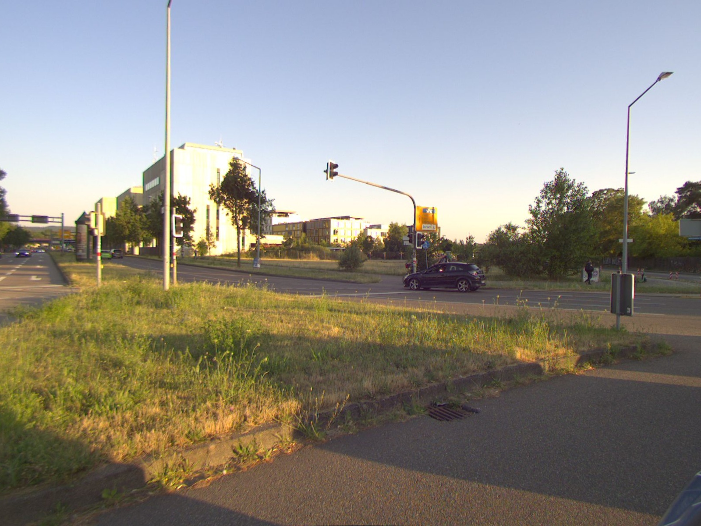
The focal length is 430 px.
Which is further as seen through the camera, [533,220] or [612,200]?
[612,200]

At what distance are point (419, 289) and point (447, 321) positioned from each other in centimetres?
1301

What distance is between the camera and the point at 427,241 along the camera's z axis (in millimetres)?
32274

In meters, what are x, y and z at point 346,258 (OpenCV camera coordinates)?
(-0.38, -0.40, 40.71)

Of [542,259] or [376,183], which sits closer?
[376,183]

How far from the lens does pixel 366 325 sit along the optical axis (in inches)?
315

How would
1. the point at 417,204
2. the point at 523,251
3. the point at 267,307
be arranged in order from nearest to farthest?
1. the point at 267,307
2. the point at 417,204
3. the point at 523,251

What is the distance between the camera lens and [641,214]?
71.6 metres

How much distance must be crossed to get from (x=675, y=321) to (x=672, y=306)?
15.4 feet

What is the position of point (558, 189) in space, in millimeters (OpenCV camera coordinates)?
(14747, -5028, 30405)

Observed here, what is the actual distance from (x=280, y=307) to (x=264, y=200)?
3720cm

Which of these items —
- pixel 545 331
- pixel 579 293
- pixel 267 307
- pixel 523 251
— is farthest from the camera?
pixel 523 251

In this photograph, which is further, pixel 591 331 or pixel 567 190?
pixel 567 190

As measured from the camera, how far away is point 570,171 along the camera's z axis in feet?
101

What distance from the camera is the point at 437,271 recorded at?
21.6 meters

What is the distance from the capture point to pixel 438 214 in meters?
26.9

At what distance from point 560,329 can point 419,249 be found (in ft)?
85.2

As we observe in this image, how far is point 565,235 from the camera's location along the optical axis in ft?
97.5

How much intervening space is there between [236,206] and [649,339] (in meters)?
42.3

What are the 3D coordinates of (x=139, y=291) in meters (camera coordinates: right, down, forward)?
(-6.11, 0.79, 12.75)

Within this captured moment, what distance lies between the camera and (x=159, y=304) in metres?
10.8

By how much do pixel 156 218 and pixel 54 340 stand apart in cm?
6769

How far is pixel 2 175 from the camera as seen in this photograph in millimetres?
49637
